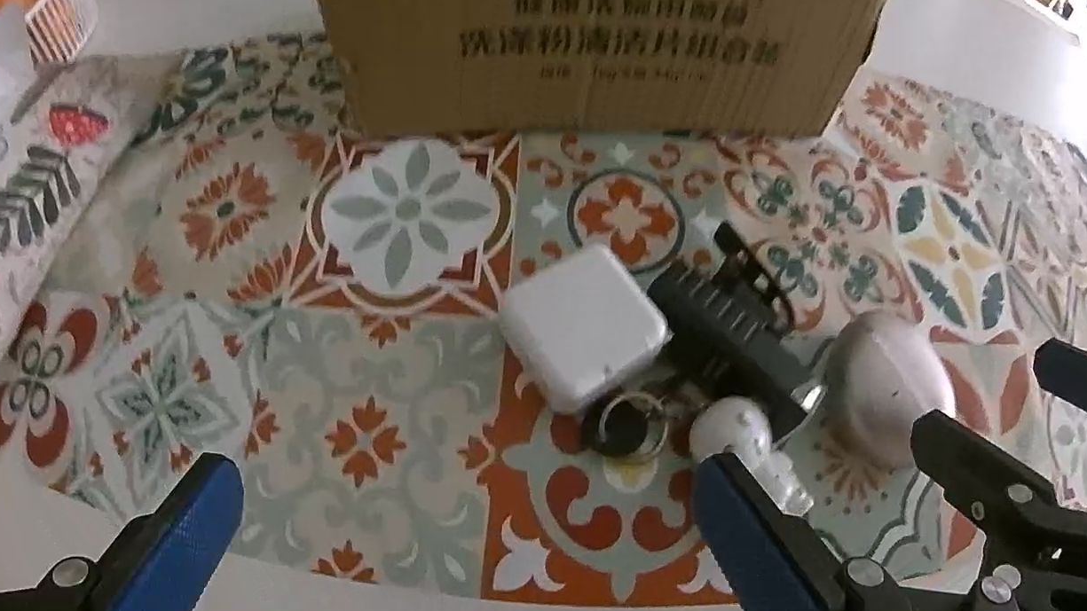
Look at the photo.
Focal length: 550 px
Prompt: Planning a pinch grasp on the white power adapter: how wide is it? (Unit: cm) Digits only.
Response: 4.6

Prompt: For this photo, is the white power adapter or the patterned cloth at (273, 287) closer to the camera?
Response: white power adapter

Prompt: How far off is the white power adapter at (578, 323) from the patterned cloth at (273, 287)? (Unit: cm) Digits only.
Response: 12.9

